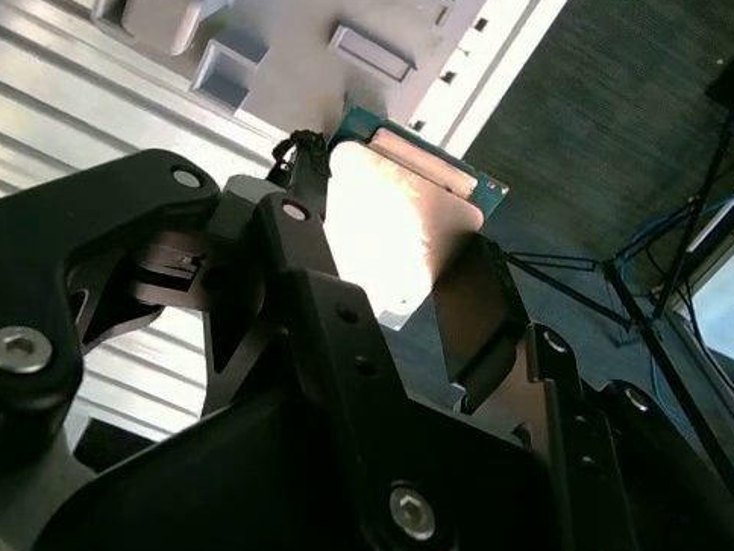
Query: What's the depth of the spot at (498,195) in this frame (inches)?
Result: 5.9 in
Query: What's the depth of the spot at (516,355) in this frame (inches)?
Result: 4.8 in
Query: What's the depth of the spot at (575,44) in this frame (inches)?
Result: 46.6 in
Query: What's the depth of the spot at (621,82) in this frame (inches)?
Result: 48.2 in
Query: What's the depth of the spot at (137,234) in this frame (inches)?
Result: 3.6 in
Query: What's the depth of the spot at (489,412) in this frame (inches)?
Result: 4.5 in
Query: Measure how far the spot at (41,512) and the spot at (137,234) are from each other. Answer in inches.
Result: 1.7 in
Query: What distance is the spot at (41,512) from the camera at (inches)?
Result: 2.4 in
